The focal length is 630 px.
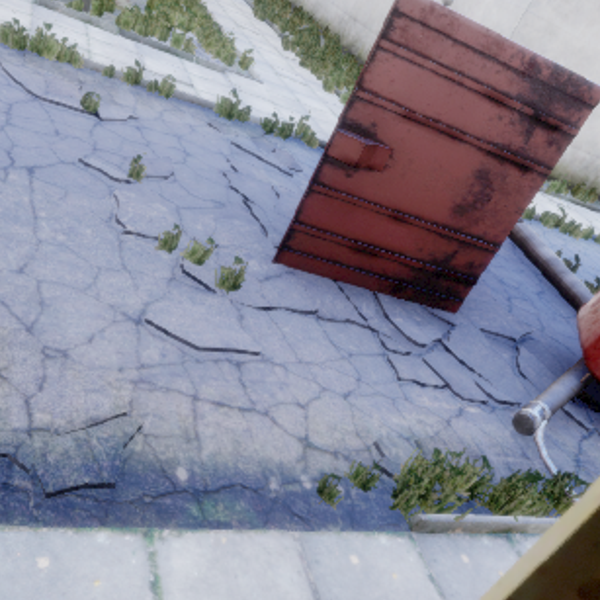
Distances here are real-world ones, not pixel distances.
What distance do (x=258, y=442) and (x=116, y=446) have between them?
115 cm

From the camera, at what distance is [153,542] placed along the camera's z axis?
3.63m

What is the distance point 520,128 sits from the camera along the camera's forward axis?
6945mm

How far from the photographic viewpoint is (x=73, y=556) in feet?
11.0

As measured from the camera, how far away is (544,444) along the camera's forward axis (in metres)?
6.57

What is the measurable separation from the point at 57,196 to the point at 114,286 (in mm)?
1574

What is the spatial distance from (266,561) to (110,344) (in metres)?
2.12

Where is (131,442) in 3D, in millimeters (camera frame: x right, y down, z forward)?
(-1149, 978, 4197)

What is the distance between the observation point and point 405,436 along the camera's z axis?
221 inches

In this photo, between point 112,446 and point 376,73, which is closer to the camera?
point 112,446

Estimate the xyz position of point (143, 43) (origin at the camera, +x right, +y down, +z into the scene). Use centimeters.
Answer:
(-333, -539, 1337)

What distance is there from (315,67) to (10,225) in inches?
592

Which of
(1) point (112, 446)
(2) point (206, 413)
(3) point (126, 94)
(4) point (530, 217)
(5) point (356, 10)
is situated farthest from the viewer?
(5) point (356, 10)

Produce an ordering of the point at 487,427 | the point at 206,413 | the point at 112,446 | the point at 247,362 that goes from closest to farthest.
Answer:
the point at 112,446, the point at 206,413, the point at 247,362, the point at 487,427

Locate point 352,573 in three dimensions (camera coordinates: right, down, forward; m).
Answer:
(0.34, 1.81, 4.08)

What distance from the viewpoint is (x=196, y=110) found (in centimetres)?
1109

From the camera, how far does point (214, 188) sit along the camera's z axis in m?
8.50

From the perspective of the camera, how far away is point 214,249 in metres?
6.40

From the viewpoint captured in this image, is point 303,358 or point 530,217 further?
point 530,217

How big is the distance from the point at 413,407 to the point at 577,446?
2141mm

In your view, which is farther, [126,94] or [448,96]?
[126,94]

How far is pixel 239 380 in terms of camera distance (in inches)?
208

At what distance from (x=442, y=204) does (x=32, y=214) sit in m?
4.42
